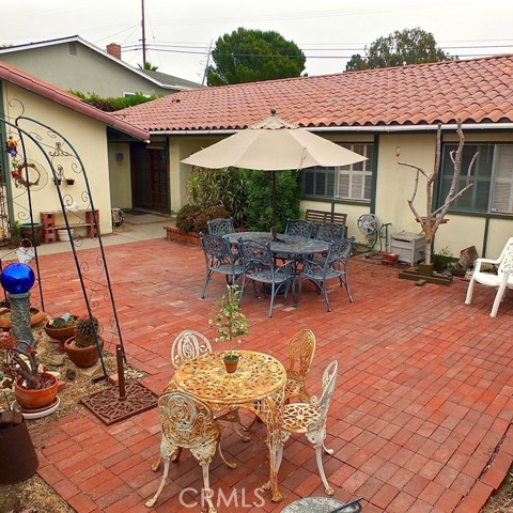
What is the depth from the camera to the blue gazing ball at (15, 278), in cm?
448.4
